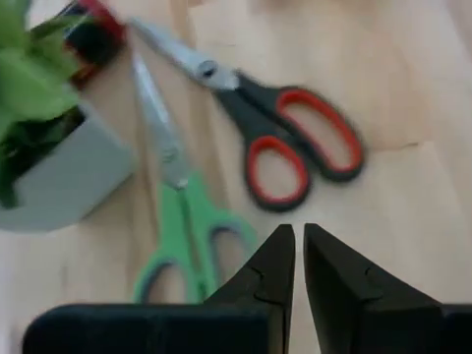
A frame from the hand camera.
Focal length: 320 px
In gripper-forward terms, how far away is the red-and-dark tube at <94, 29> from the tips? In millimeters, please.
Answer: 120 millimeters
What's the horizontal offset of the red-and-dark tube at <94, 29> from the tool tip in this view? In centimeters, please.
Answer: 12.0 centimeters left
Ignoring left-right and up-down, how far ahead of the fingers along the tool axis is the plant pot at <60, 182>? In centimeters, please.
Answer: 4.0 centimeters
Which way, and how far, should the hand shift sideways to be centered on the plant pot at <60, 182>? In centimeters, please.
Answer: 10.7 centimeters left
